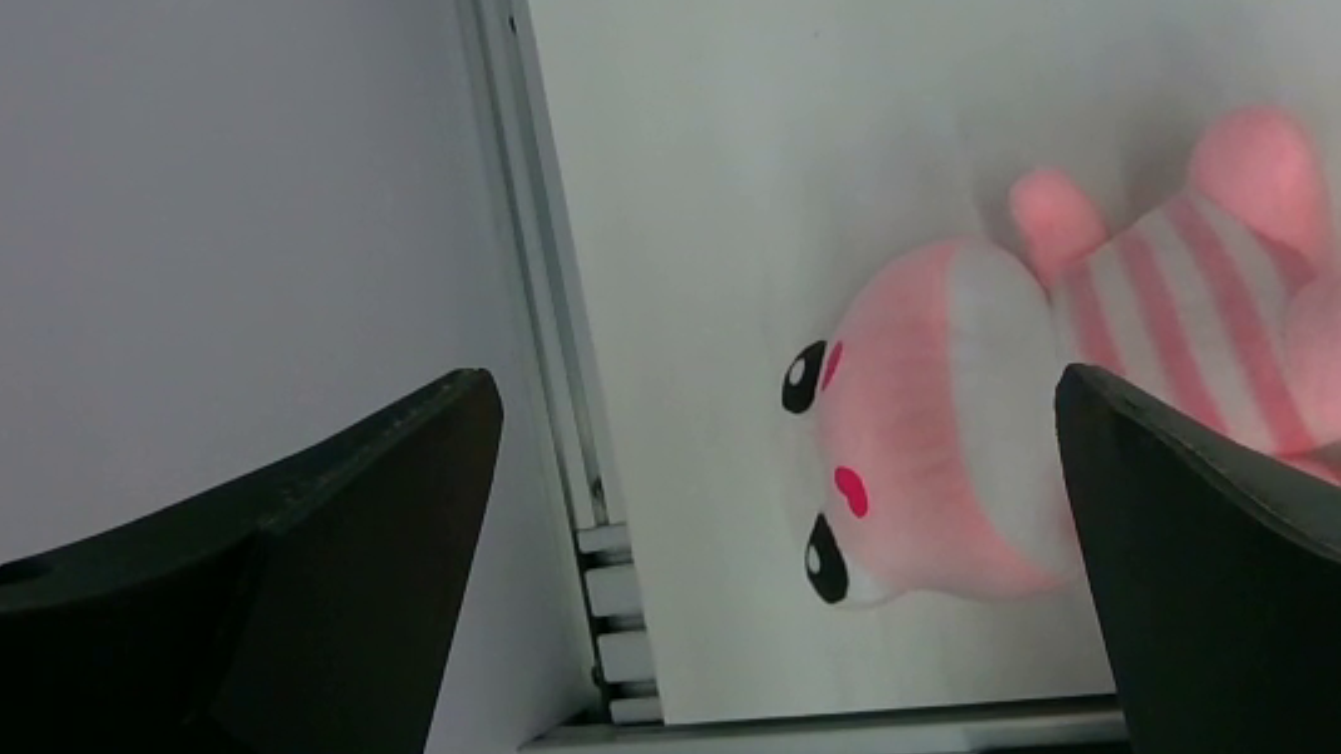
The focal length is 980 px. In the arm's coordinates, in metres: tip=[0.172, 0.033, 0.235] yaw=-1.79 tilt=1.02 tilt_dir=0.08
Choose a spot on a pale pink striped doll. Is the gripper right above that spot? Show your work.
Pale pink striped doll: at (1219, 304)
Going straight down, the gripper lands at: (1006, 371)
Gap right in the image ≈ 0.056 m
Gap up in the image ≈ 0.017 m
Image right, in the arm's axes = (cos(yaw), sin(yaw)) = (cos(-1.79), sin(-1.79)) = (-0.217, -0.976)
Image up, in the arm's axes = (-sin(yaw), cos(yaw)) = (0.976, -0.217)
Move = gap right * image right + gap up * image up = 0.056 * (-0.217, -0.976) + 0.017 * (0.976, -0.217) = (0.004, -0.058) m
Goal = tip + move = (0.172, 0.033) + (0.004, -0.058) = (0.176, -0.025) m
Distance to move = sqrt(0.004^2 + (-0.058)^2) = 0.058 m
Lined up (within 0.02 m)? 0.058 >= 0.02, so no
